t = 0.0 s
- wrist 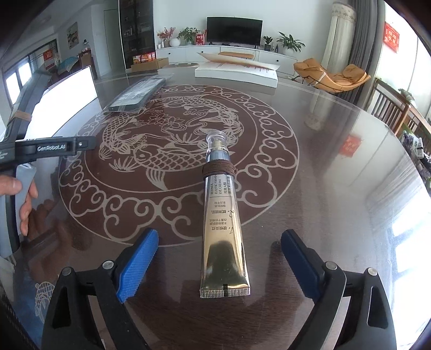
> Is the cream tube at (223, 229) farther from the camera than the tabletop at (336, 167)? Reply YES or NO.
NO
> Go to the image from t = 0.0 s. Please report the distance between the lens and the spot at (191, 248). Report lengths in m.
0.115 meters
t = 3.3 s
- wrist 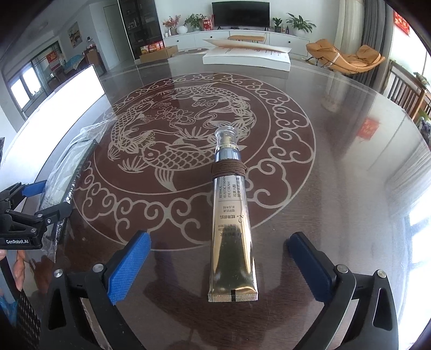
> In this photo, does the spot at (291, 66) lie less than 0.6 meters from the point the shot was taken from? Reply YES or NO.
YES
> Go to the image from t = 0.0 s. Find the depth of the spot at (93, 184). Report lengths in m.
0.146 meters
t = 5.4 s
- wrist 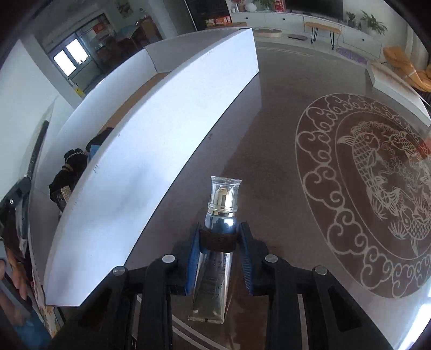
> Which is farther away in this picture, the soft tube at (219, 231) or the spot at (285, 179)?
the spot at (285, 179)
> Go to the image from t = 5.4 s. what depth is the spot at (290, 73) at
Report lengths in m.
0.251 meters
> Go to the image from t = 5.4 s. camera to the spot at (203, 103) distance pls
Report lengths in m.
0.187 meters
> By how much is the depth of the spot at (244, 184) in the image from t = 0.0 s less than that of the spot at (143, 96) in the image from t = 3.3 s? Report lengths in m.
0.109 meters
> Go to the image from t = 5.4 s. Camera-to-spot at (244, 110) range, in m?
0.228 meters
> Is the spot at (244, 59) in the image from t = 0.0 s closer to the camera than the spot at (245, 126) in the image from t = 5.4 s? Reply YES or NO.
NO
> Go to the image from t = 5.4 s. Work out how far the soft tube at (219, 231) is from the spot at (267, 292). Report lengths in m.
0.056 meters
